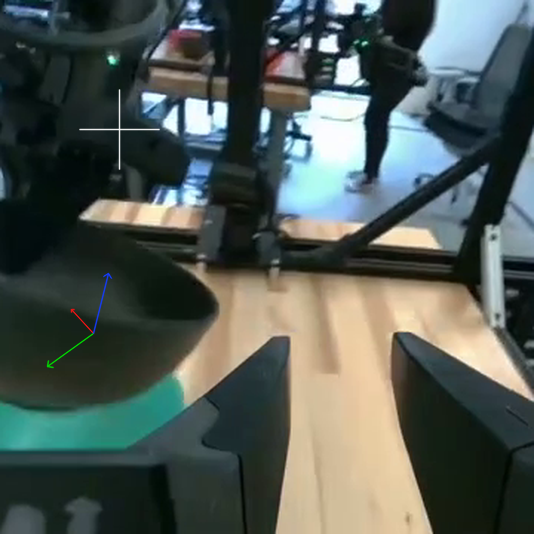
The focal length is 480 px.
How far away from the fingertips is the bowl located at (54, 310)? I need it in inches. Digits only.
4.9
